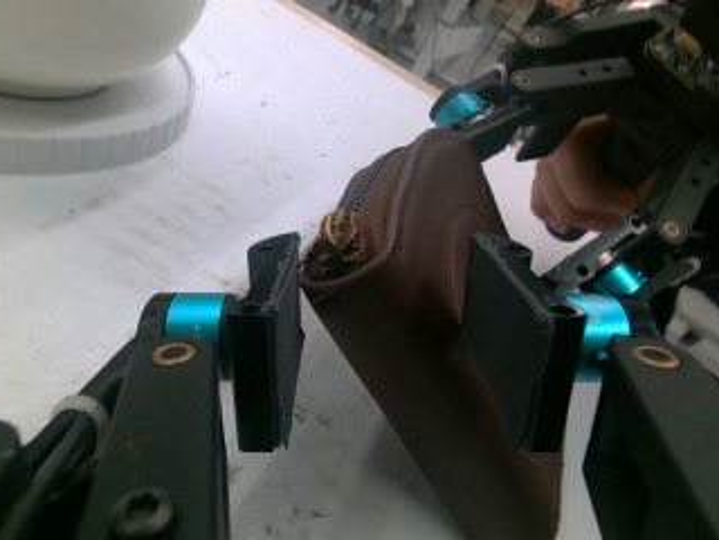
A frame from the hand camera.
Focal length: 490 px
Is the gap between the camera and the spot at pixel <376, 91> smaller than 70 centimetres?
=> Yes
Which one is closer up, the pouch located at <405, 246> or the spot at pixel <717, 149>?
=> The pouch located at <405, 246>
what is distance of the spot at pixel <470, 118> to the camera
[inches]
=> 7 inches
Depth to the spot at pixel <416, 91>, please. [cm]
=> 45 centimetres
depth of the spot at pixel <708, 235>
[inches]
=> 6 inches
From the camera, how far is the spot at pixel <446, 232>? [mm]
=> 120 millimetres
